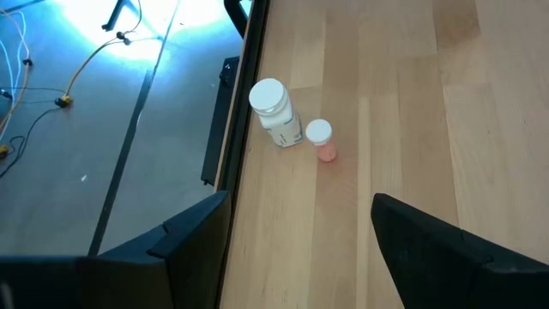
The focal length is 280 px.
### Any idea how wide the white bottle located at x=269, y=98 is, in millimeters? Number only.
37

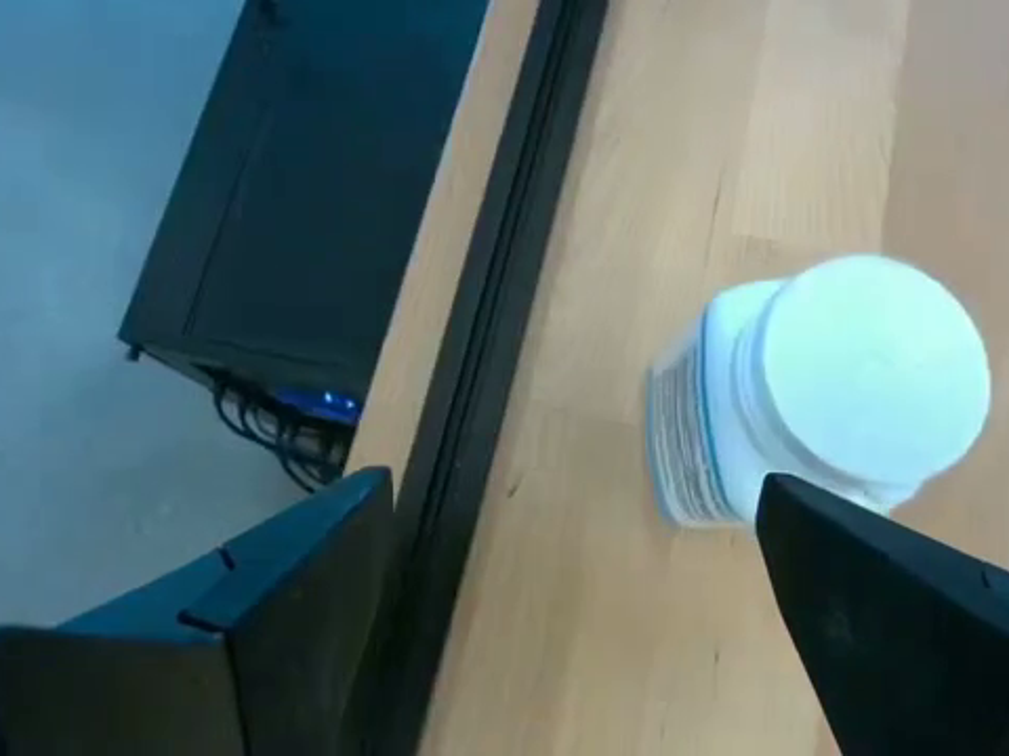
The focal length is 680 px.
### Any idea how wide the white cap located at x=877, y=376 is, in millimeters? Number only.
38

